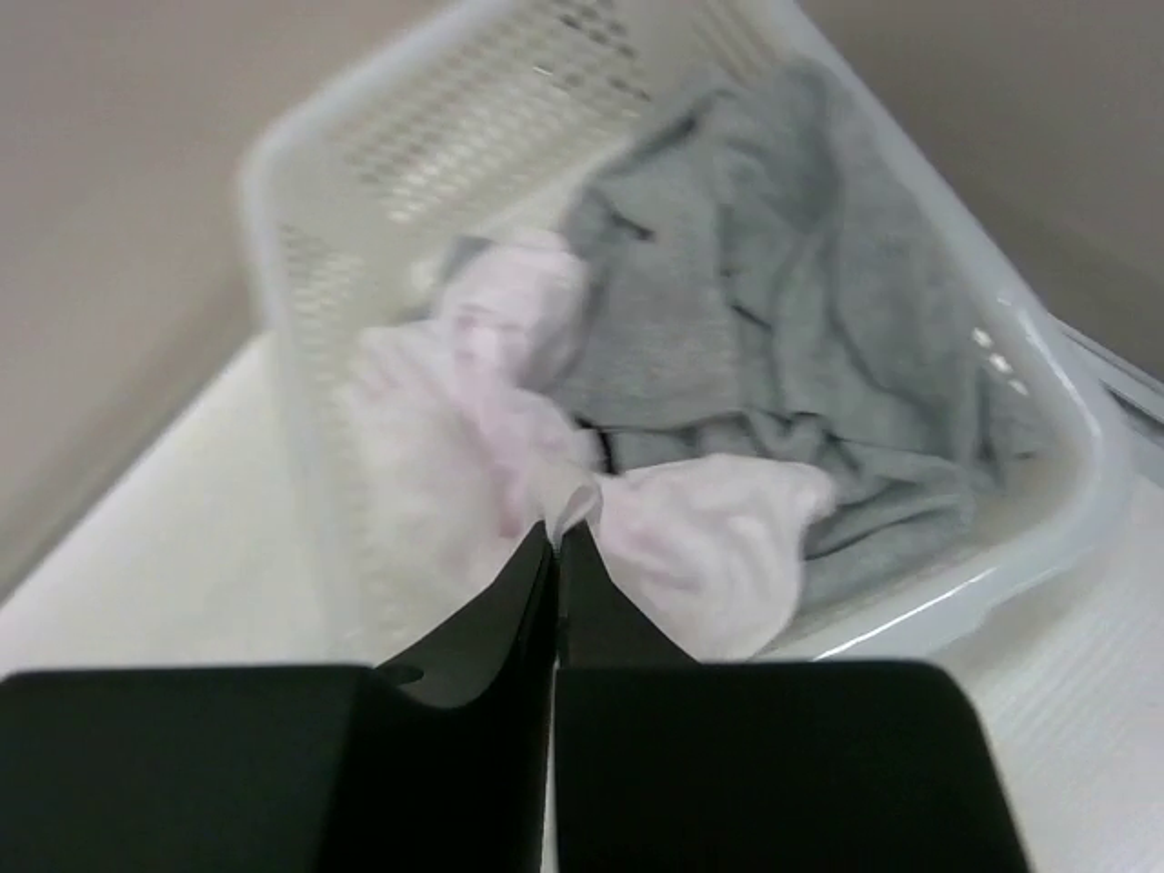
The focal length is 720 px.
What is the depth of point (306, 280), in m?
0.353
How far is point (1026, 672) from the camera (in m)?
0.278
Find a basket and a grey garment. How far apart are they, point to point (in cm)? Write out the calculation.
Basket: pixel (462, 131), depth ≈ 38.2 cm
Grey garment: pixel (846, 368), depth ≈ 24.6 cm
Offset in the image plane ≈ 21.0 cm
Depth offset = 38.2 - 24.6 = 13.6 cm
Distance = √(offset in the image plane² + depth offset²) = √(21.0² + 13.6²) = 25.0 cm
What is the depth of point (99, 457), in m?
0.487
